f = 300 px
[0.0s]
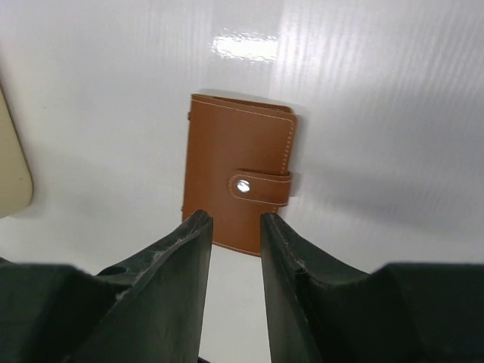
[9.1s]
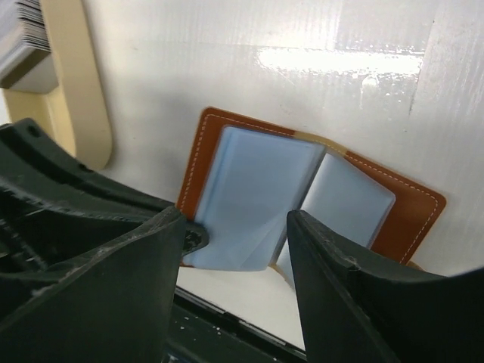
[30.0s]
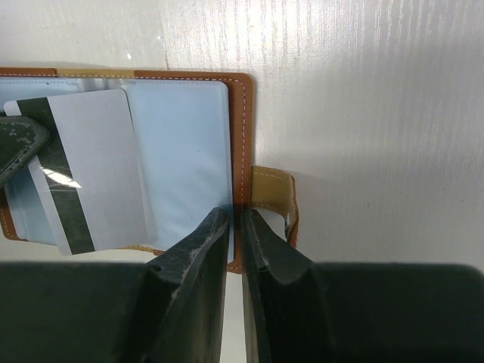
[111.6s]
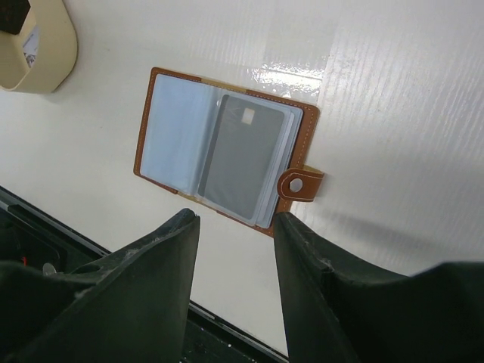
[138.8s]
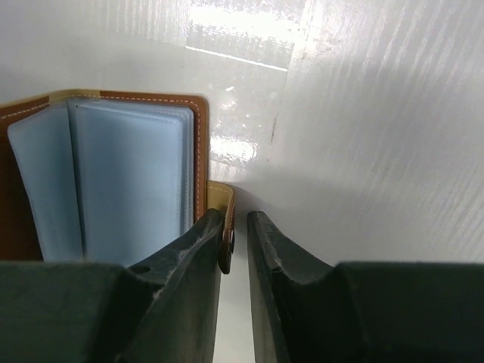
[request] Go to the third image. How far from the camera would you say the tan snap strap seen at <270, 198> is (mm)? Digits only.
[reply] 143
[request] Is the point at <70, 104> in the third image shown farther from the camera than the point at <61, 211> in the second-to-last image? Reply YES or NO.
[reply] NO
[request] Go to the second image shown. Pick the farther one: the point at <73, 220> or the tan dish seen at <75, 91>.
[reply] tan dish seen at <75, 91>
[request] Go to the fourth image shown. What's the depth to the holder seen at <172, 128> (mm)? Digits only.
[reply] 255
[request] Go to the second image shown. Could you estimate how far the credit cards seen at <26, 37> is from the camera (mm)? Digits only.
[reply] 231
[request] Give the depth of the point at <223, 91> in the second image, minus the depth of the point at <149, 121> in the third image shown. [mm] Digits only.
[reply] 77
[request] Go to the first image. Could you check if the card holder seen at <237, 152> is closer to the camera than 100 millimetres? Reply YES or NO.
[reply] NO
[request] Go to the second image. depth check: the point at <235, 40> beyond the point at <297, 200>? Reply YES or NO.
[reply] YES
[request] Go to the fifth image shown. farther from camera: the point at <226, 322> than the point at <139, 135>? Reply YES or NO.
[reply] YES
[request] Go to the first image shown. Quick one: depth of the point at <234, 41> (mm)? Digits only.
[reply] 197
